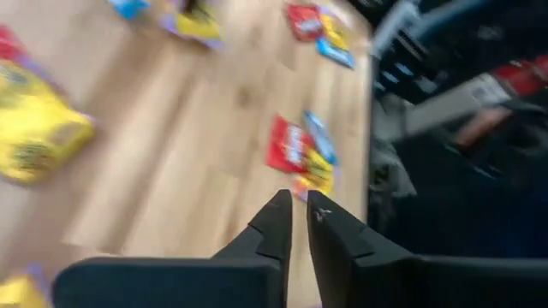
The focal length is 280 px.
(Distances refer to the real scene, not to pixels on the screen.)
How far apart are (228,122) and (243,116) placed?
0.085ft

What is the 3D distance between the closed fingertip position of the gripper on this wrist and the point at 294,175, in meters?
0.28

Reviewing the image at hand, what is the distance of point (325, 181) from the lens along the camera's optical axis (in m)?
0.41

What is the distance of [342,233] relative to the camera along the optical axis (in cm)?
6.9

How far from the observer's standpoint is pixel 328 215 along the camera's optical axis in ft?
0.26

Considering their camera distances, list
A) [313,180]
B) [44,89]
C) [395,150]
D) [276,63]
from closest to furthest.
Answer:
[44,89]
[313,180]
[276,63]
[395,150]

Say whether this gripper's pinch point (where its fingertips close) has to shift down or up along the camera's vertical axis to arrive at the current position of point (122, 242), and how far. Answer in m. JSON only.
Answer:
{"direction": "down", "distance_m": 0.058}

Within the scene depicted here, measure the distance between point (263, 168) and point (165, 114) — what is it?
5.28 inches

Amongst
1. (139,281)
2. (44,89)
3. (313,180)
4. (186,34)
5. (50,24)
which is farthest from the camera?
(313,180)

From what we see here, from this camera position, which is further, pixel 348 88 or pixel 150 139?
pixel 348 88

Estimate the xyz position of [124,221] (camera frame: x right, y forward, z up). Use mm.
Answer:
(-138, 251, -59)

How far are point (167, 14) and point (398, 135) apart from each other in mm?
2343

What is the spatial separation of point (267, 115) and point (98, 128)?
0.674 feet

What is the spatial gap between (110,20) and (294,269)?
35.5cm

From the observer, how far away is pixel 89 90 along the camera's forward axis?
26.6cm

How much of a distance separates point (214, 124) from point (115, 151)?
11.3cm

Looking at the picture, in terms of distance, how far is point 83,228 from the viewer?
23.2cm

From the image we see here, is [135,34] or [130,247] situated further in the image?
[135,34]

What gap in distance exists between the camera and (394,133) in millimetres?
2367

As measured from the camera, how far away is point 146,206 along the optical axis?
266 mm

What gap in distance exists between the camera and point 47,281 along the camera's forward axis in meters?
0.21

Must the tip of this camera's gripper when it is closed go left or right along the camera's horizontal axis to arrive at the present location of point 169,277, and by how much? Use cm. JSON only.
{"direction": "left", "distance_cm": 2.3}

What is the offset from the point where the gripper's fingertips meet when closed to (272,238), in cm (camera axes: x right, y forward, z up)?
(-1.1, -4.3, -0.1)

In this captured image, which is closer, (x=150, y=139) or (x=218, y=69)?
(x=150, y=139)

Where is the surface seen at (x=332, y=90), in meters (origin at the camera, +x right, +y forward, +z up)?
(0.103, 0.501, 0.119)

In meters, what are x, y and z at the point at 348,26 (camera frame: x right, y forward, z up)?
(0.160, 0.604, 0.283)

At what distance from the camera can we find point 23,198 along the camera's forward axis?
21.5cm
